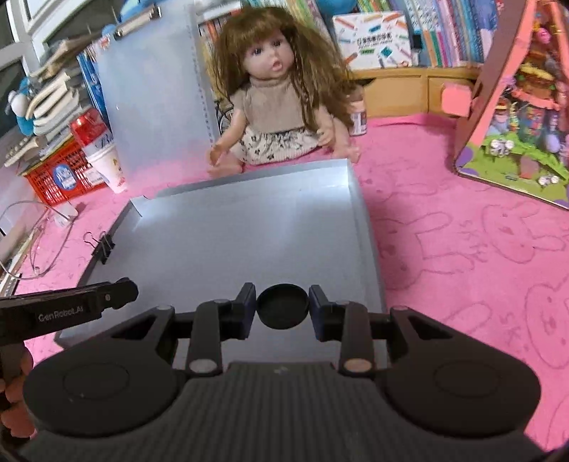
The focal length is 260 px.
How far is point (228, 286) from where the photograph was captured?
9.09 inches

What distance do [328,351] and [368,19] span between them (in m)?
0.436

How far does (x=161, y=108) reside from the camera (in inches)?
14.80

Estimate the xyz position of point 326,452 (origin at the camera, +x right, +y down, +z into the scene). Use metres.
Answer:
(0.008, 0.038, 0.032)

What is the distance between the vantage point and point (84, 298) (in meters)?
0.129

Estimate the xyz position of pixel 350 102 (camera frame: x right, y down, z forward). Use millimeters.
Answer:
(98, -173, 335)

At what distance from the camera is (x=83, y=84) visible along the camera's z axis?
14.75 inches

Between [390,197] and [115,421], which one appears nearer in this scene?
[115,421]

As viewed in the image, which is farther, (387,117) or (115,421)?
(387,117)

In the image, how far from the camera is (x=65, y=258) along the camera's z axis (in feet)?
1.128

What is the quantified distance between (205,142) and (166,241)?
0.578ft

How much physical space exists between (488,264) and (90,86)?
674 millimetres

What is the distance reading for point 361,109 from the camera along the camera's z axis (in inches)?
13.79

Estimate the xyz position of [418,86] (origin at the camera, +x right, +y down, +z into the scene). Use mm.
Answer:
(223, -228, 346)

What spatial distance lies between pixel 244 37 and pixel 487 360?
35.3cm

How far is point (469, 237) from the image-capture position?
20.5 cm

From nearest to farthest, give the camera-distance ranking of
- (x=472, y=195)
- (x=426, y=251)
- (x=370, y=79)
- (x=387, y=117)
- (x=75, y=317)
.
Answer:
(x=75, y=317), (x=426, y=251), (x=472, y=195), (x=370, y=79), (x=387, y=117)

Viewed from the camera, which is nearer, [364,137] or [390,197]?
[390,197]

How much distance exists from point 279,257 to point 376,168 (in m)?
0.172

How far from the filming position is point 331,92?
31.9 cm

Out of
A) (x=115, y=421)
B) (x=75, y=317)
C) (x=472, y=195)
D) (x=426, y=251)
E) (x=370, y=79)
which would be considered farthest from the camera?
(x=370, y=79)

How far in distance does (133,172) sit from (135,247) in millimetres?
207

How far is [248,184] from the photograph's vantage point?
1.005 ft
